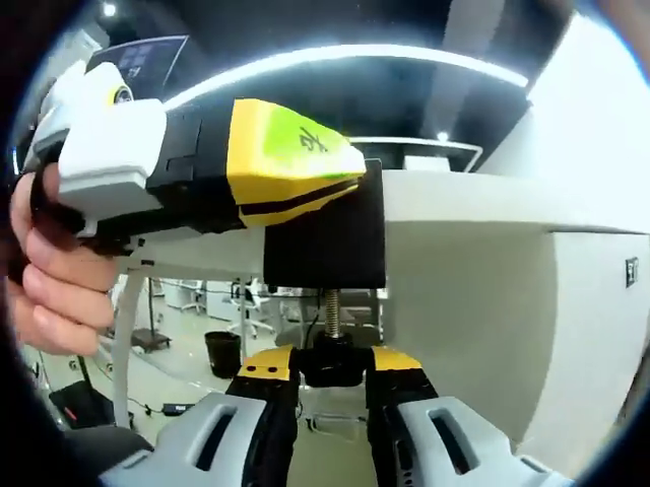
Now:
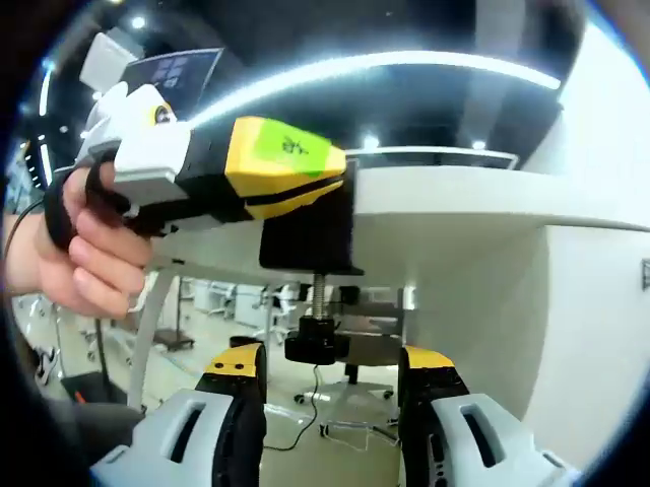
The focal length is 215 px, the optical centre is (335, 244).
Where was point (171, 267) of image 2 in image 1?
[140, 269]
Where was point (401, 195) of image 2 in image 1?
[424, 201]
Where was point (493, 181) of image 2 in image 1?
[503, 189]
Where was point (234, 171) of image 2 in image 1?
moved
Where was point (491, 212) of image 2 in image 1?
[503, 220]
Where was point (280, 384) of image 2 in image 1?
hidden
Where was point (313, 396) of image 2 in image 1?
hidden
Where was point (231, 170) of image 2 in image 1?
moved
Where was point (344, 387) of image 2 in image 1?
hidden
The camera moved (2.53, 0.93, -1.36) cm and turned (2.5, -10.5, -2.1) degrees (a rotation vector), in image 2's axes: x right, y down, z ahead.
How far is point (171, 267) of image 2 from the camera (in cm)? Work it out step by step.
Match in image 1: (140, 269)
Lens distortion: too large to triangulate
Depth by eye ≈ 52.9 cm
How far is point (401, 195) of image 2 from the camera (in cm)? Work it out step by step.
Match in image 1: (424, 201)
Lens distortion: too large to triangulate
Depth by eye ≈ 9.5 cm
